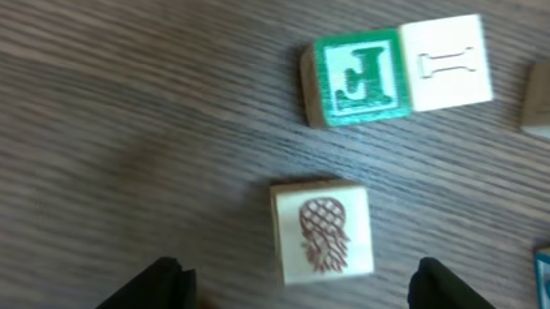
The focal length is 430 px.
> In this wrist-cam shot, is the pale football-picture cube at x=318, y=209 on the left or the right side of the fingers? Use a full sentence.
Relative to the gripper, the pale football-picture cube at x=318, y=209 is on the right.
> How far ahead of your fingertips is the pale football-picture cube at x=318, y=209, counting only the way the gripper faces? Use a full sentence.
Depth-wise, along the approach, the pale football-picture cube at x=318, y=209 lies in front of the fingers by 1.7 inches.
